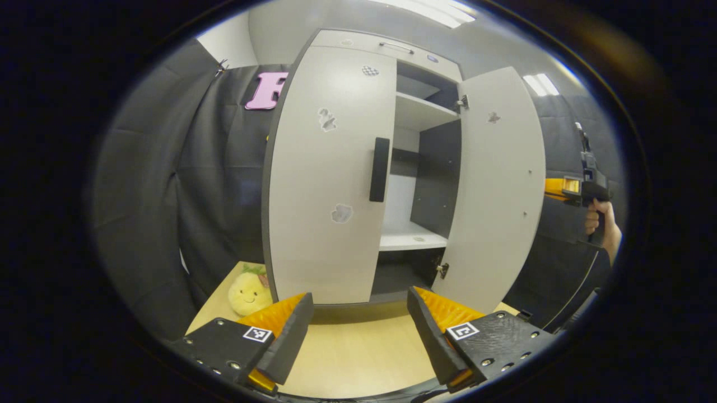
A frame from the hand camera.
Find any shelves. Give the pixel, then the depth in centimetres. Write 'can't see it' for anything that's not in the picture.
(411, 241), 50.7 centimeters

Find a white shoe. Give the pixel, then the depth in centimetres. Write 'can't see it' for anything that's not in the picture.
can't see it

